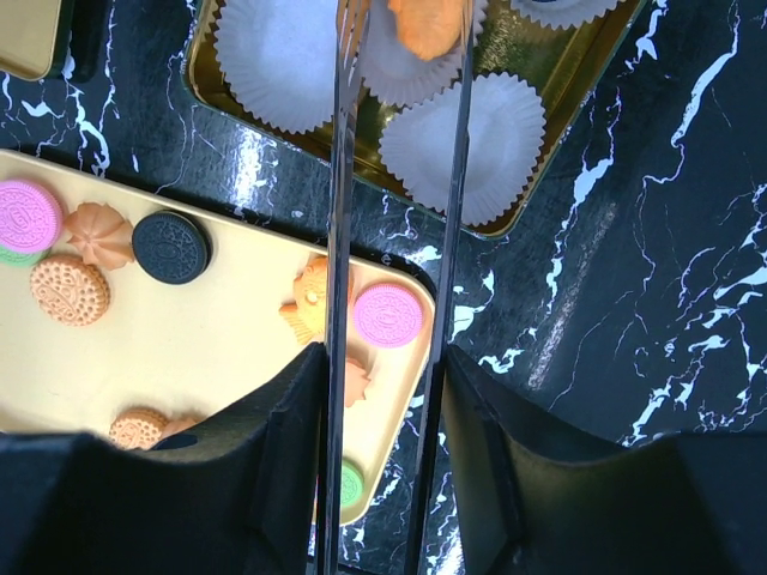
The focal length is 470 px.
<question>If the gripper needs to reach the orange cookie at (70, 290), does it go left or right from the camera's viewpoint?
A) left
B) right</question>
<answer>A)</answer>
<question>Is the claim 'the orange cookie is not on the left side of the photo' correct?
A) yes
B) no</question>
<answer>B)</answer>
